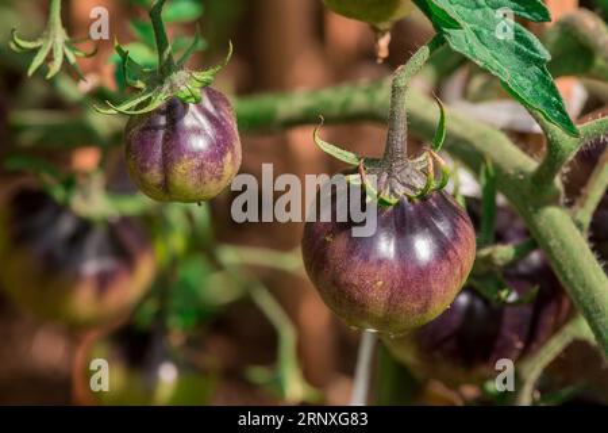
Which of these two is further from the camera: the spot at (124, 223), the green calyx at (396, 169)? the spot at (124, 223)
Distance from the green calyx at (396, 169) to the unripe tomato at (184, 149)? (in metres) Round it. 0.06m
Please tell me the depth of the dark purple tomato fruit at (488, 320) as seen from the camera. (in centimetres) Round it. 58cm
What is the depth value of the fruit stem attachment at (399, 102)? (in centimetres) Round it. 47cm
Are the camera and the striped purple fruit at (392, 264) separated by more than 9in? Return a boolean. true
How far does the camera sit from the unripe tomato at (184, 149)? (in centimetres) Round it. 48cm
